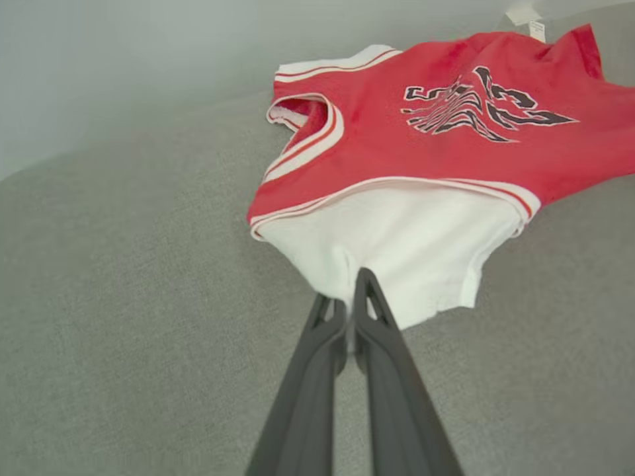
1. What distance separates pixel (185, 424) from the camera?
roughly 24.7cm
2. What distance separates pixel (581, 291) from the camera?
roughly 26.4cm
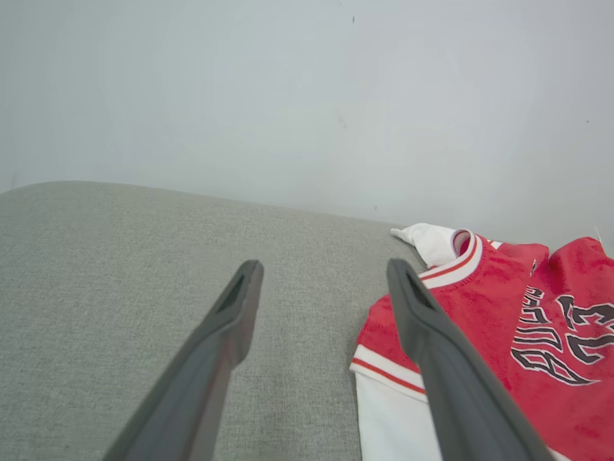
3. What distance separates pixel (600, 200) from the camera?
roughly 76.1cm
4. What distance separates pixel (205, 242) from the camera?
roughly 29.8cm
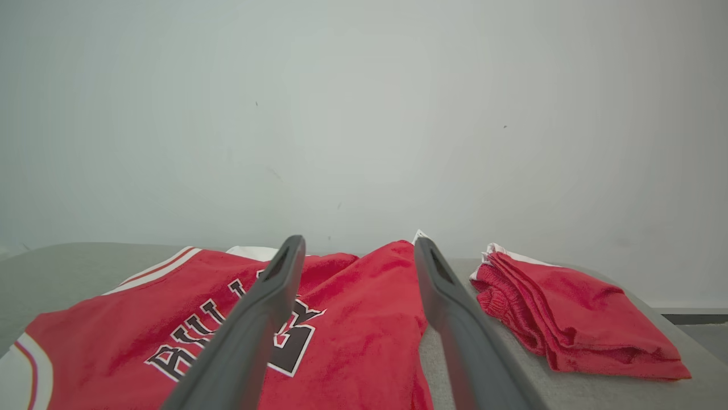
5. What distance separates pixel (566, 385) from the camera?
roughly 22.8cm
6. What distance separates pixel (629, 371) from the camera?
roughly 22.5cm
